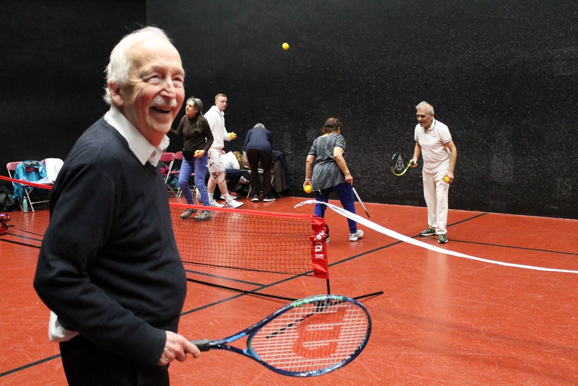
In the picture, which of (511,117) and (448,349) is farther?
(511,117)

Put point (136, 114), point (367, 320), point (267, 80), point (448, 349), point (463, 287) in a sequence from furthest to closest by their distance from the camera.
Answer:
point (267, 80) → point (463, 287) → point (448, 349) → point (367, 320) → point (136, 114)

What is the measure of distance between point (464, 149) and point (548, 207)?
5.23 feet

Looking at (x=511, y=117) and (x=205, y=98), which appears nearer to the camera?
(x=511, y=117)

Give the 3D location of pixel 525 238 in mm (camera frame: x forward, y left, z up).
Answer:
(6844, -3021, -584)

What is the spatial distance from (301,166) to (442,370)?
8.29 m

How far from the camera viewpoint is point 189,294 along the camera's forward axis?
4.86 metres

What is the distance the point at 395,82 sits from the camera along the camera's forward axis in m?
9.69

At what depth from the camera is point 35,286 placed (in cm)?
133

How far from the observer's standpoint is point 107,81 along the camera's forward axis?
1.52 metres

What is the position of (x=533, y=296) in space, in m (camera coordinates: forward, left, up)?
(4.57, -2.09, -0.88)

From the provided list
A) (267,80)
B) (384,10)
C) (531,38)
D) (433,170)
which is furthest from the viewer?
(267,80)

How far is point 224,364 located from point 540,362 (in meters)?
1.97

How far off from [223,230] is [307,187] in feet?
5.78

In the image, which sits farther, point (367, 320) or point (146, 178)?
point (367, 320)

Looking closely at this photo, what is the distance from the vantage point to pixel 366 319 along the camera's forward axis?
6.62 ft

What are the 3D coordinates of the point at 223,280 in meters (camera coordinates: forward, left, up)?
(5.32, 0.65, -0.87)

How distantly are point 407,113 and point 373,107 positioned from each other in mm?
721

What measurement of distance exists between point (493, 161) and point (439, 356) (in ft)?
19.6

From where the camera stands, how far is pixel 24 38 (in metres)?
10.9

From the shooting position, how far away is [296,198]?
11312mm

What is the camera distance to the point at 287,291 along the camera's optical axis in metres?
4.87

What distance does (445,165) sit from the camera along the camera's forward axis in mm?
6809
